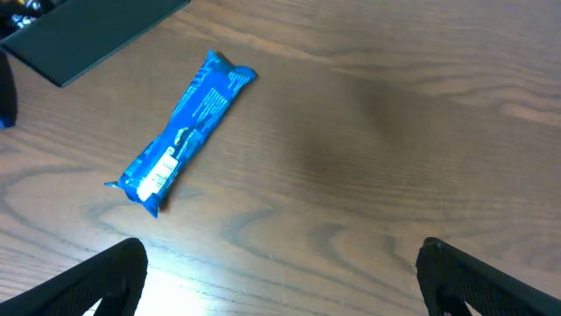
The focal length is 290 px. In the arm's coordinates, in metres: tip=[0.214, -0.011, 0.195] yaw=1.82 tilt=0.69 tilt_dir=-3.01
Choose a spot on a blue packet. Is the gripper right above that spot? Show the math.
Blue packet: pixel (146, 179)
Where the gripper would land: (259, 241)
Offset right in the picture ≈ -0.107 m
Offset up in the picture ≈ 0.056 m
Picture right, in the arm's axes = (cos(yaw), sin(yaw)) = (cos(1.82), sin(1.82)) = (-0.247, 0.969)
Picture up, in the arm's axes = (-sin(yaw), cos(yaw)) = (-0.969, -0.247)
Move = offset right × picture right + offset up × picture up = -0.107 × (-0.247, 0.969) + 0.056 × (-0.969, -0.247) = (-0.028, -0.118) m
Goal = tip + move = (0.214, -0.011) + (-0.028, -0.118) = (0.186, -0.129) m
Distance to move = √((-0.028)² + (-0.118)²) = 0.121 m
Lined up (within 0.02 m)? 0.121 ≥ 0.02, so no
